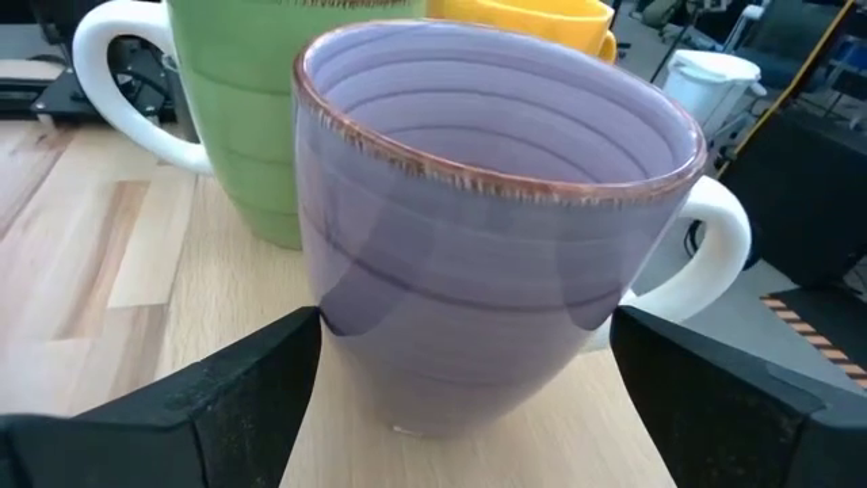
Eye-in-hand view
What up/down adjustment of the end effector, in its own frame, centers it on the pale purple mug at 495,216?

37 mm up in the wrist view.

